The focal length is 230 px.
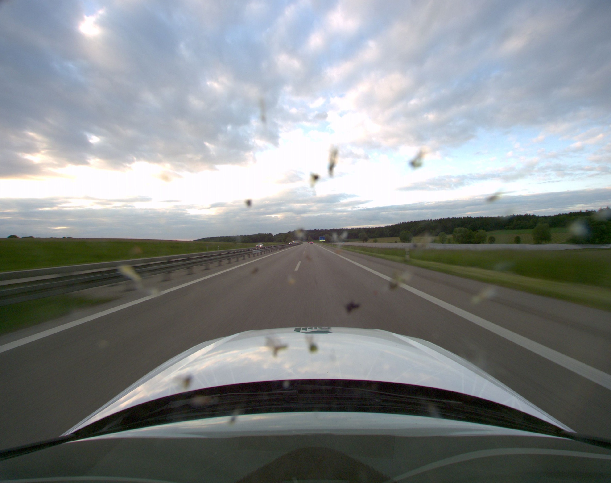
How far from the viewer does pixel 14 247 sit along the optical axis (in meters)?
22.8

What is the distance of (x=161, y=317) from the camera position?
482 centimetres

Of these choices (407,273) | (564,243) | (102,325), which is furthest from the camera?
(564,243)

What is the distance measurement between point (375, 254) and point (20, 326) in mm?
23334

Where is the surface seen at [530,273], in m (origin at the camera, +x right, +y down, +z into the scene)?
(8.38, 1.24, 8.69)

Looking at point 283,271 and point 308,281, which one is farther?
point 283,271

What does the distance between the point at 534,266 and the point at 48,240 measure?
163 feet

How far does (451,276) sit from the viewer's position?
9.50 m

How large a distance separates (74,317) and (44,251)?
30541mm

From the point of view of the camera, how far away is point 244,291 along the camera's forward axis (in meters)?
7.38

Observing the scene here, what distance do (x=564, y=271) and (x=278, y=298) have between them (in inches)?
368

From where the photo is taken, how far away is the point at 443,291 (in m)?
6.75

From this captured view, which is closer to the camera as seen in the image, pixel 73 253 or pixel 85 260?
pixel 85 260

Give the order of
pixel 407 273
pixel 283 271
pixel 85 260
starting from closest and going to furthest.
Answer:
pixel 407 273
pixel 283 271
pixel 85 260

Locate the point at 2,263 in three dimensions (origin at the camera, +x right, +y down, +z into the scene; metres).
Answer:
(-25.25, 1.88, 18.76)

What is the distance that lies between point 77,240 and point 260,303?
44.1 m

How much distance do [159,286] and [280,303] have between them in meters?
5.58

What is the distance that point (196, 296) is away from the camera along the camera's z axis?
264 inches

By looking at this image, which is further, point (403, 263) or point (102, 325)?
point (403, 263)

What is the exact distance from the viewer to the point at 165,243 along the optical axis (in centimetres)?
5361

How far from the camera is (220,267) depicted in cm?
1510

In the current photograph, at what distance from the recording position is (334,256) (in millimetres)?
23008

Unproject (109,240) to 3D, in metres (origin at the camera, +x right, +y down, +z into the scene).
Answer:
(-34.37, 0.13, 39.29)
